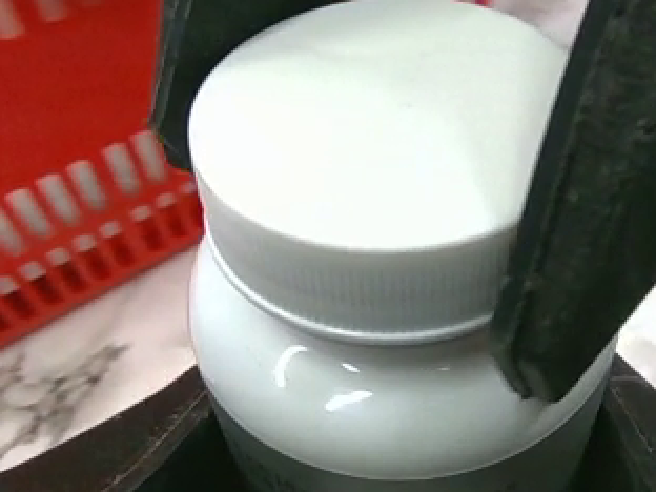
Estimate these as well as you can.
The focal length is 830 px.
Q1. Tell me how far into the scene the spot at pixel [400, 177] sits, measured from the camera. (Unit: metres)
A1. Somewhere near 0.071 metres.

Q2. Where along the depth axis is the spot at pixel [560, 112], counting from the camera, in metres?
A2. Around 0.060 metres.

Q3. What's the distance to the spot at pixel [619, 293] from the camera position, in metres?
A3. Roughly 0.066 metres from the viewpoint.

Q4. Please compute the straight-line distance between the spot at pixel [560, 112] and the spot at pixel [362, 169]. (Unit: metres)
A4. 0.019 metres or so.

